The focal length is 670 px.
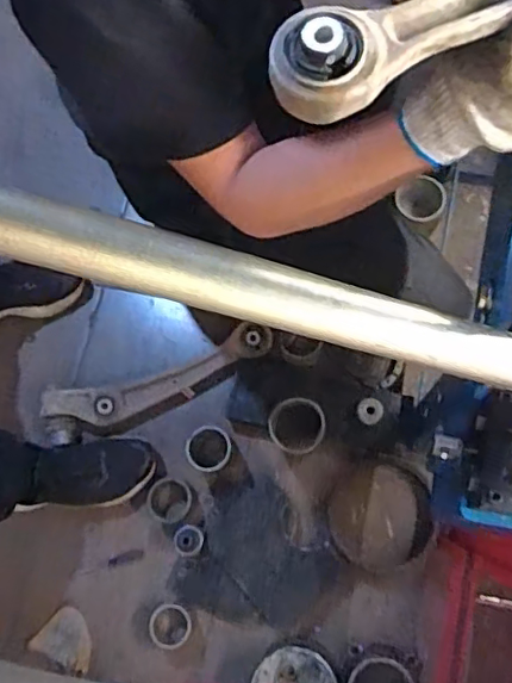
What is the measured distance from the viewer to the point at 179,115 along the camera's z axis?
1.973ft

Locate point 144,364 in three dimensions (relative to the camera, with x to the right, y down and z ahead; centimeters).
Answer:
(-18.3, 3.9, 112.6)

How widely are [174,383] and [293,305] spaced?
0.774m

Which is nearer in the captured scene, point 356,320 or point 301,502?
point 356,320

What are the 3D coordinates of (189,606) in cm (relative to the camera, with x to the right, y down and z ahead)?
(-9.6, 39.1, 98.3)

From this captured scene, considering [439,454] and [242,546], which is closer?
[439,454]

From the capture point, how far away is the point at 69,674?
0.966 meters

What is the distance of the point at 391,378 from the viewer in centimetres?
105.6

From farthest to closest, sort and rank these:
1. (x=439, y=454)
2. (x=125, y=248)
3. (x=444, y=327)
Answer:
(x=439, y=454) → (x=444, y=327) → (x=125, y=248)

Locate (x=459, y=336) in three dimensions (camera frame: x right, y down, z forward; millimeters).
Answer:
(112, -3, 358)

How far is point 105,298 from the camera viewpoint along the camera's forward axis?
1.181 meters

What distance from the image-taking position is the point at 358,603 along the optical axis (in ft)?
3.178

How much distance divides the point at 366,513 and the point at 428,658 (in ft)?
0.734

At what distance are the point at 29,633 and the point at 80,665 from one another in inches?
3.83

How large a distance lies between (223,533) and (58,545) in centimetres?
25.7

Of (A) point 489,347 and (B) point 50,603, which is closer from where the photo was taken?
(A) point 489,347

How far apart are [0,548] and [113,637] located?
0.231 meters

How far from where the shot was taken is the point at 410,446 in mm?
1006

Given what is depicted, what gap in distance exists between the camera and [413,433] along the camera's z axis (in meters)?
1.015

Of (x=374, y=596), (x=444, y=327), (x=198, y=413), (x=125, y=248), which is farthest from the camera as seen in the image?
(x=198, y=413)

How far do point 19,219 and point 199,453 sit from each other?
74.3cm

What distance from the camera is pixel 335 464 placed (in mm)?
1070

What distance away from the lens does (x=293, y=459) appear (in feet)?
3.484
